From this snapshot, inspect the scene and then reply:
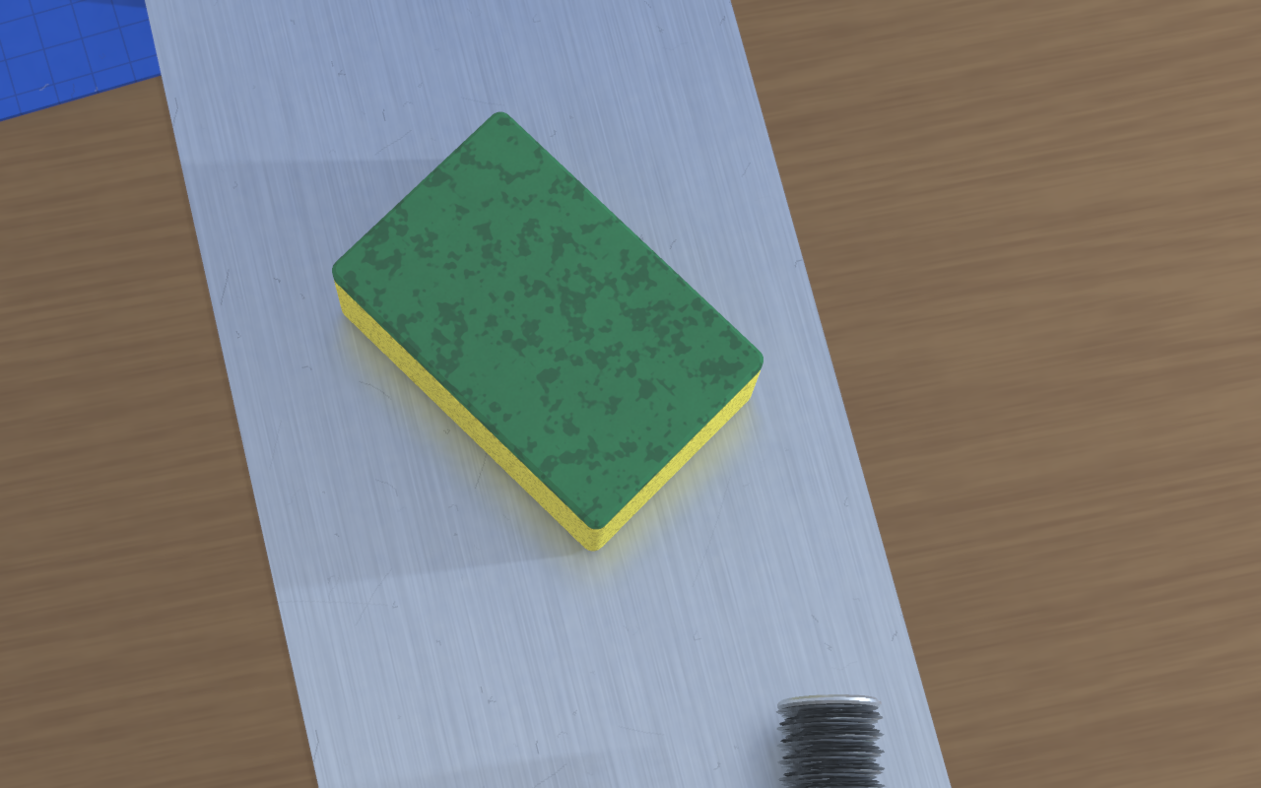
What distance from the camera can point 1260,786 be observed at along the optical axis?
0.871 m

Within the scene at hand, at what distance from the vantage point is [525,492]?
633 millimetres

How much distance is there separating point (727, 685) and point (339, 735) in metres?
0.098

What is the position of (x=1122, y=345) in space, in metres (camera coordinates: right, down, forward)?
(0.181, -0.018, 0.909)

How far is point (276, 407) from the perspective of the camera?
0.636 meters

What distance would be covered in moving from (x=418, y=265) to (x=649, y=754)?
13.5 cm

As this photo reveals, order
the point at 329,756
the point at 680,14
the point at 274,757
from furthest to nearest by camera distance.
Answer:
the point at 274,757, the point at 680,14, the point at 329,756

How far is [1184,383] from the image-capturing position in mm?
906

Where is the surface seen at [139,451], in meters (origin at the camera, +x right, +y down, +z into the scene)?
(-0.176, 0.021, 0.884)

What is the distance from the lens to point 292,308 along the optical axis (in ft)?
2.107

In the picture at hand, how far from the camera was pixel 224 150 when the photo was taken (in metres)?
0.652

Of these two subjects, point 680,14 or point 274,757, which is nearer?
point 680,14

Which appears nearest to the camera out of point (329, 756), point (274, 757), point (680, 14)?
point (329, 756)

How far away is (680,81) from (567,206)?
0.067 meters

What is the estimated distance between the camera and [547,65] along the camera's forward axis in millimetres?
662

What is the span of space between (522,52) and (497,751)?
0.612 feet

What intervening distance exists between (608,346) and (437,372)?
0.139 ft

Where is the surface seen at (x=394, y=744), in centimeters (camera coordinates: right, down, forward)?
(-5.9, 8.7, 61.6)

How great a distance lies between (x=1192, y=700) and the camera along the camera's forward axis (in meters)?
0.878

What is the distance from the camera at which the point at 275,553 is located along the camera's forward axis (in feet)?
2.055

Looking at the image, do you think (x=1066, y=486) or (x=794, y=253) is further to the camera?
(x=1066, y=486)

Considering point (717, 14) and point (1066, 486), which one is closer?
point (717, 14)

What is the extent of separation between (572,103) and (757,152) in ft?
0.167
